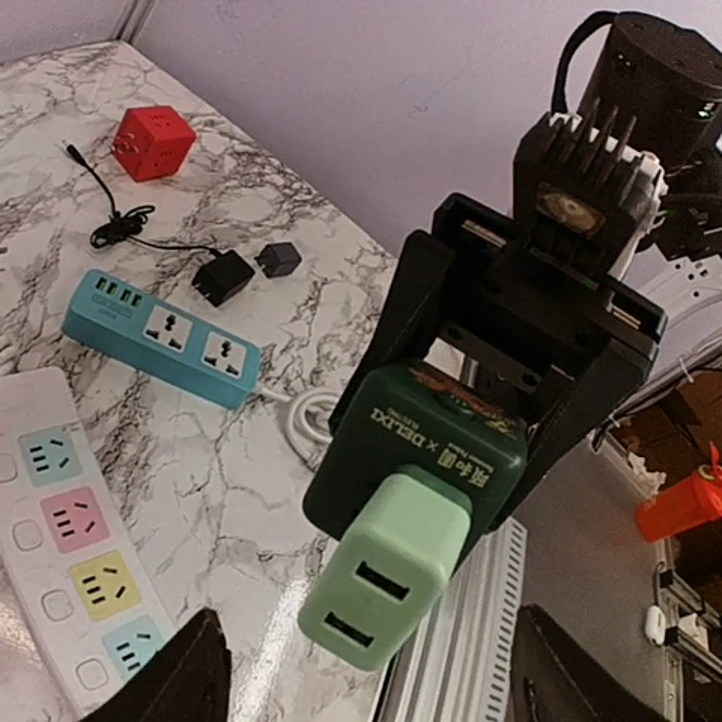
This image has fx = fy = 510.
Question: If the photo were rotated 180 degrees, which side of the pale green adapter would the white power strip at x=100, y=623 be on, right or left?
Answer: right

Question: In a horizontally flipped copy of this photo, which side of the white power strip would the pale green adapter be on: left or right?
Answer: left

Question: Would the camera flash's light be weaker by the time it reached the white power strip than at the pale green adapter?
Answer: yes

